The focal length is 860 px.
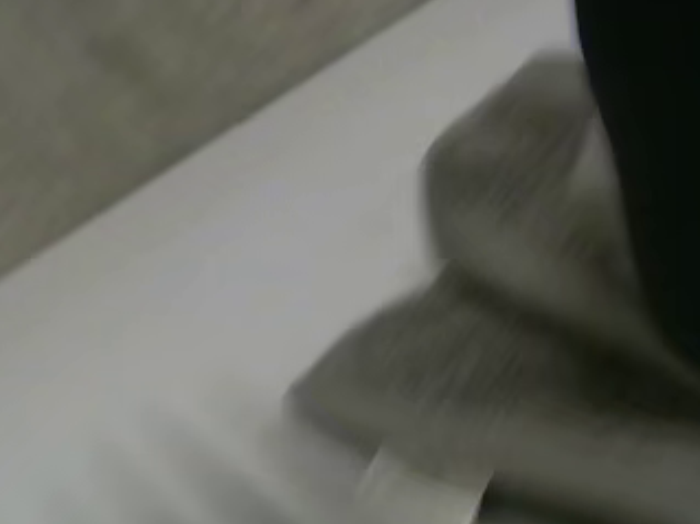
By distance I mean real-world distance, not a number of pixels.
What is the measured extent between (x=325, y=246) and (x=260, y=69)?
0.300 meters

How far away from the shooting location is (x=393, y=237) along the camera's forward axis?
1.592ft

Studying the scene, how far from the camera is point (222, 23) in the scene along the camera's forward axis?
28.30 inches

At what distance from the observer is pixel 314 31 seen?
76.8 cm

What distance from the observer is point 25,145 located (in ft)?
2.127

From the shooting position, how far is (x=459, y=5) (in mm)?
779

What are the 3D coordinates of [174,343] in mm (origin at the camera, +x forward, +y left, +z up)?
(474, 98, -45)

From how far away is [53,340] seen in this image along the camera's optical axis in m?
0.526

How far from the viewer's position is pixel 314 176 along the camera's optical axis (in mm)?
586

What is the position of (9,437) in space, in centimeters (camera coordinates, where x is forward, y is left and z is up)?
(45.4, 18.5, -9.6)

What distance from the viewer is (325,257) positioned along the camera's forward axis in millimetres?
490

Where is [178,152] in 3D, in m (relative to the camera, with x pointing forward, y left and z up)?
(0.715, 0.145, 0.093)

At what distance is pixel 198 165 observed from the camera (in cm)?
68.8
